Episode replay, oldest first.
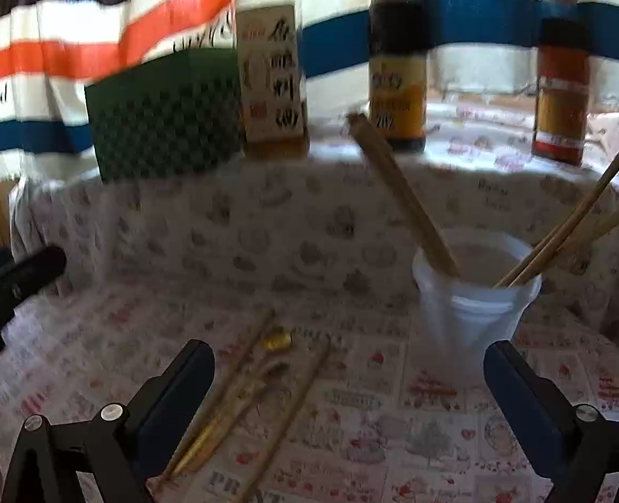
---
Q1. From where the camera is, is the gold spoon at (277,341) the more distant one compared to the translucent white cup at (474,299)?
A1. yep

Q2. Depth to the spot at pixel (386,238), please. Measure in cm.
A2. 31.1

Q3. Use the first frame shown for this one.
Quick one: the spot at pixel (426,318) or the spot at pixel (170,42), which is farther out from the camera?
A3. spot at pixel (170,42)

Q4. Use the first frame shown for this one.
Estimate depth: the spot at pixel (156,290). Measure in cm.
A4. 39.7

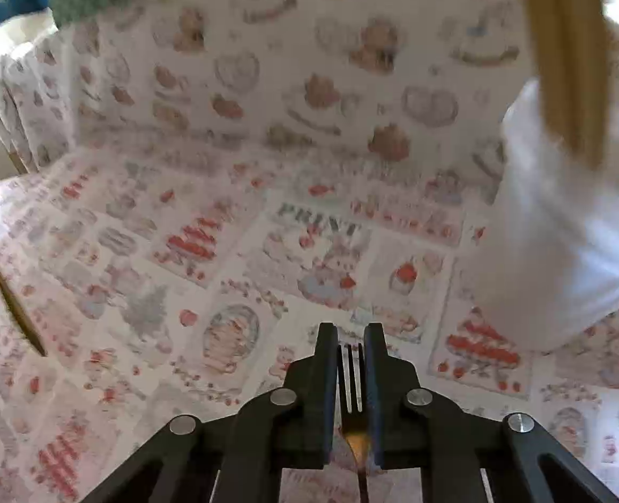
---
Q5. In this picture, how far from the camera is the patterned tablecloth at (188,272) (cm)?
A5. 18.2

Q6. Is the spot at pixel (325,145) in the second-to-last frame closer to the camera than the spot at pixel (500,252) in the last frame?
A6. nope

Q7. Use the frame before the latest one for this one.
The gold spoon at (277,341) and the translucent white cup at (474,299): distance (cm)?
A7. 17.8

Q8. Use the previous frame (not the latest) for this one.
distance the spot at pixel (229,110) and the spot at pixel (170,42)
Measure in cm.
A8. 17.7

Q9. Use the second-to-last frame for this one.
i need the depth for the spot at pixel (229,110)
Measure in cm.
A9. 33.3

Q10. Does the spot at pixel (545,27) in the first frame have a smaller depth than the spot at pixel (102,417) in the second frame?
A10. nope

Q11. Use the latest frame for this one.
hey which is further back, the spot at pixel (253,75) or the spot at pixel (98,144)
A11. spot at pixel (98,144)

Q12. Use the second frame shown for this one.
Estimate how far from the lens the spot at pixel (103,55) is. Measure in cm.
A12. 22.3

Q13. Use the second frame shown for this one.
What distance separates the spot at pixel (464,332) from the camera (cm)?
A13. 14.5

